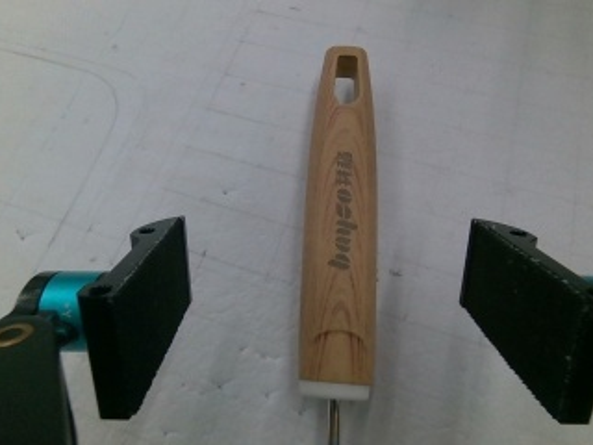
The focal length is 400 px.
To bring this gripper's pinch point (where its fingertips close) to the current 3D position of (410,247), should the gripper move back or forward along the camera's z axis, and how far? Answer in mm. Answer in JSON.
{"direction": "forward", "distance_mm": 26}

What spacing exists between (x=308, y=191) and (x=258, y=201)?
0.024 m

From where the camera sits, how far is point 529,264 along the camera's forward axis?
7.8 cm

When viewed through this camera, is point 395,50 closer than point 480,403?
No

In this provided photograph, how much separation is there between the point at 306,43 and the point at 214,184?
0.078m

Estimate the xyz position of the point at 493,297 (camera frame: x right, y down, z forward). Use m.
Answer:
(0.043, 0.016, 0.089)

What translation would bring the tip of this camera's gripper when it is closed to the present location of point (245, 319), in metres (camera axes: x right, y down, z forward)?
(-0.024, 0.025, 0.018)

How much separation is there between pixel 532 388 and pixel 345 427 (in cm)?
5.8

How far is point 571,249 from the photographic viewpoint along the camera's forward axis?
0.450ft

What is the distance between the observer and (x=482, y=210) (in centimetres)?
14.4

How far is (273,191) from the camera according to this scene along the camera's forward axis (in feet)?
0.487

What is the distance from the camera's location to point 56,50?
180 mm

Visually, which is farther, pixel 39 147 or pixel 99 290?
pixel 39 147

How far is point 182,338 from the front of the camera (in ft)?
0.423

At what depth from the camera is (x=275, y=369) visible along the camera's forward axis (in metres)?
0.124

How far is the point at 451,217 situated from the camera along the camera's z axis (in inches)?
5.63

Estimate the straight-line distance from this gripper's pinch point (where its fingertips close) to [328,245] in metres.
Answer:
0.008

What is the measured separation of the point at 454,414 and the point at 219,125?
0.130m

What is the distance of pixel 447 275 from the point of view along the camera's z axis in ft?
0.442

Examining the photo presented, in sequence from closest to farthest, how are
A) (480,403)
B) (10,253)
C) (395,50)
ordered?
(480,403)
(10,253)
(395,50)

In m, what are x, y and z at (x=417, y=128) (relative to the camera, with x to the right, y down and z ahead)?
(0.047, -0.037, 0.158)

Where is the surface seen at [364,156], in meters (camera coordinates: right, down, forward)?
(0.022, -0.021, 0.131)

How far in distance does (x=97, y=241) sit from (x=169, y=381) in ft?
0.186

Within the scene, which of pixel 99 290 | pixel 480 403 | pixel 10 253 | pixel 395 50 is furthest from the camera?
pixel 395 50

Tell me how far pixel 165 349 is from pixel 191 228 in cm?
6.3

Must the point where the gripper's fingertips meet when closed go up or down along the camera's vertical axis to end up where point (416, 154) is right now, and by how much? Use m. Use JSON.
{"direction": "up", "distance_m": 0.032}
